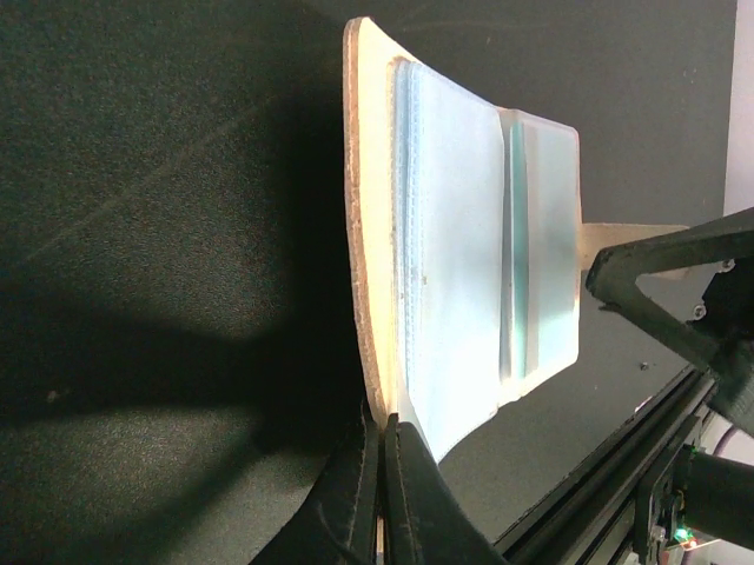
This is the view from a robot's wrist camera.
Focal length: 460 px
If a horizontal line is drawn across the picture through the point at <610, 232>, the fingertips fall below it.
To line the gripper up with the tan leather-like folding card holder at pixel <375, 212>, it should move 0.1 inches left and 1.8 inches up.
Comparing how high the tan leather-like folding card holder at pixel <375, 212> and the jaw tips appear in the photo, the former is higher.
